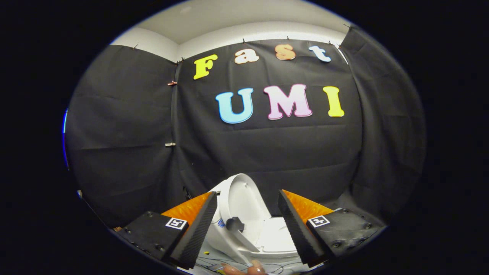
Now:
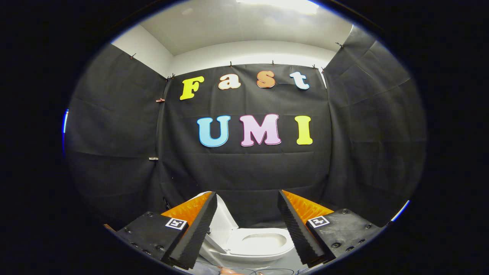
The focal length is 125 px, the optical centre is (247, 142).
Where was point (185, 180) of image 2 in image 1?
[207, 165]
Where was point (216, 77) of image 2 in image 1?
[231, 53]
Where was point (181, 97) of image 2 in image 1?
[195, 77]
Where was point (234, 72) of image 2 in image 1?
[250, 47]
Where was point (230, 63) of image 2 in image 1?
[243, 40]
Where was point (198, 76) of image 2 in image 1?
[211, 55]
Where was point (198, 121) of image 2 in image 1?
[217, 97]
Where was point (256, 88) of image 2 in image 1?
[277, 60]
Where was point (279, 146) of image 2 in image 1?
[310, 118]
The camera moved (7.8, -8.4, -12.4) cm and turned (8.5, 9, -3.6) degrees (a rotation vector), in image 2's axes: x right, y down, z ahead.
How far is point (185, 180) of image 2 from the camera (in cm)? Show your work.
Match in image 1: (207, 165)
Lens distortion: too large to triangulate
Depth by eye ≈ 102.3 cm
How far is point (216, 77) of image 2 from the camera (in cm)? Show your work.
Match in image 1: (231, 53)
Lens distortion: too large to triangulate
Depth by eye ≈ 131.7 cm
